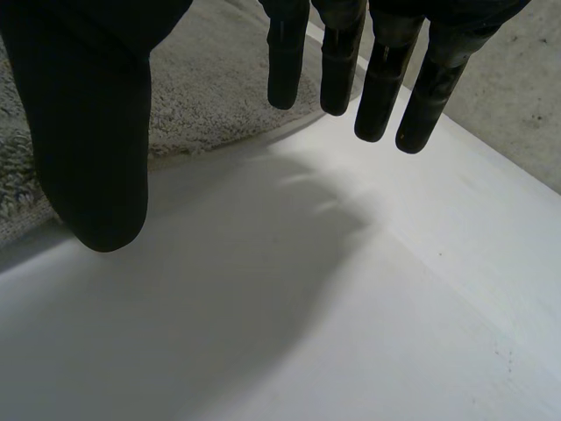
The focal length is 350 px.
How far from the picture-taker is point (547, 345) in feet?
0.592

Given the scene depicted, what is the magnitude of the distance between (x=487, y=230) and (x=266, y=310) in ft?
0.712

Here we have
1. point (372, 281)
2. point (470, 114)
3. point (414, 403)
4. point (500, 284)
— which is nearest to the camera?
point (414, 403)

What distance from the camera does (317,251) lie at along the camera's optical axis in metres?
0.155

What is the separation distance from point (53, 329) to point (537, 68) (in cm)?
71.2

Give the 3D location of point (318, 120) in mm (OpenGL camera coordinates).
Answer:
(31, 66, -264)

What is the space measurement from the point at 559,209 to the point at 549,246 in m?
0.221

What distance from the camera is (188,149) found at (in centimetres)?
16.4

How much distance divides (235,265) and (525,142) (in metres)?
0.645

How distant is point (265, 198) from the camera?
0.543 ft

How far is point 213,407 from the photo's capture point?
0.310 ft

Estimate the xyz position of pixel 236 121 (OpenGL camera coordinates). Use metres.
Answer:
(-0.024, 0.049, -0.198)

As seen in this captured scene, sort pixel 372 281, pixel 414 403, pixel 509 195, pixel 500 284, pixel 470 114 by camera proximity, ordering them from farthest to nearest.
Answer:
pixel 470 114 → pixel 509 195 → pixel 500 284 → pixel 372 281 → pixel 414 403

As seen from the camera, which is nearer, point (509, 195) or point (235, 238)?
point (235, 238)

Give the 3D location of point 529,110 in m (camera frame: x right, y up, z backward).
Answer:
(0.421, 0.161, -0.570)

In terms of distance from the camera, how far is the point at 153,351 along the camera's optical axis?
9.8 centimetres

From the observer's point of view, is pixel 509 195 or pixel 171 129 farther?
pixel 509 195

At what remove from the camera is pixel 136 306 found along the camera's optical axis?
0.342 ft

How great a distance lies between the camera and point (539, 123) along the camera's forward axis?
566 millimetres

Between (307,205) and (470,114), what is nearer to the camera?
(307,205)

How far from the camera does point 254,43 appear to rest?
31.8cm

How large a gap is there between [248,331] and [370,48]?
0.708 meters

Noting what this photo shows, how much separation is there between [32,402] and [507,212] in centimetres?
37.0
